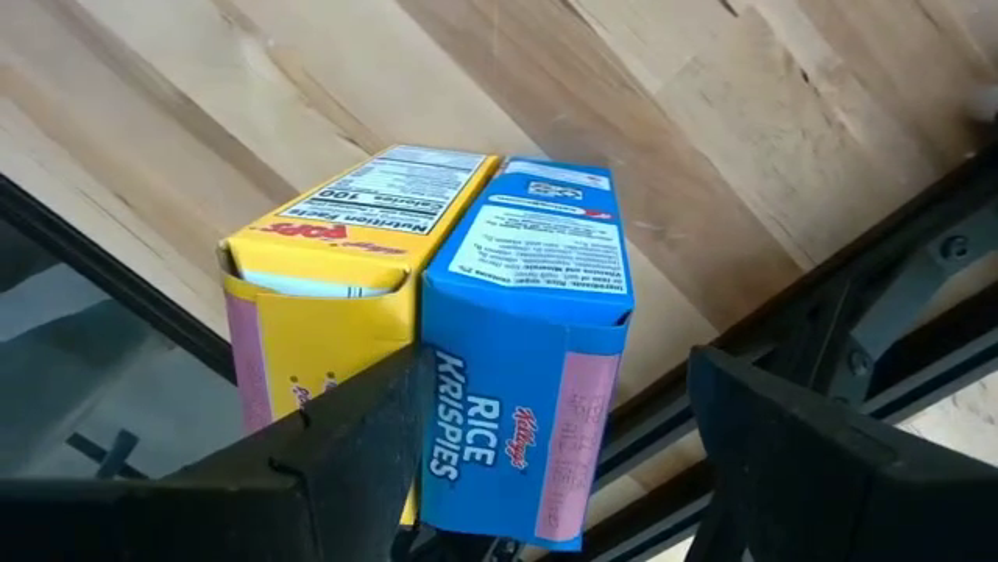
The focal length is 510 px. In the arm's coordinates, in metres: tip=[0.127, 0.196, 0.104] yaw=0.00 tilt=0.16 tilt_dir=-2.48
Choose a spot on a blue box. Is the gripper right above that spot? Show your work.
Blue box: pixel (530, 344)
Where the gripper would land: (555, 367)
Offset right in the image ≈ -0.005 m
Offset up in the image ≈ 0.010 m
Image right, in the arm's axes = (cos(yaw), sin(yaw)) = (cos(0.00), sin(0.00)) = (1.000, 0.000)
Image up, in the arm's axes = (-sin(yaw), cos(yaw)) = (0.000, 1.000)
Move = offset right × image right + offset up × image up = -0.005 × (1.000, 0.000) + 0.010 × (0.000, 1.000) = (-0.005, 0.010) m
New position = tip + move = (0.127, 0.196) + (-0.005, 0.010) = (0.122, 0.206) m
Distance to move = √((-0.005)² + 0.010²) = 0.011 m
Lined up (within 0.02 m)? 0.011 < 0.02, so yes
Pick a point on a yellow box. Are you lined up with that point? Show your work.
Yellow box: pixel (337, 313)
Where the gripper would land: (555, 367)
Offset right in the image ≈ -0.045 m
Offset up in the image ≈ 0.014 m
Image right, in the arm's axes = (cos(yaw), sin(yaw)) = (cos(0.00), sin(0.00)) = (1.000, 0.000)
Image up, in the arm's axes = (-sin(yaw), cos(yaw)) = (0.000, 1.000)
Move = offset right × image right + offset up × image up = -0.045 × (1.000, 0.000) + 0.014 × (0.000, 1.000) = (-0.045, 0.014) m
New position = tip + move = (0.127, 0.196) + (-0.045, 0.014) = (0.082, 0.210) m
Distance to move = √((-0.045)² + 0.014²) = 0.047 m
Lined up (within 0.02 m)? 0.047 ≥ 0.02, so no
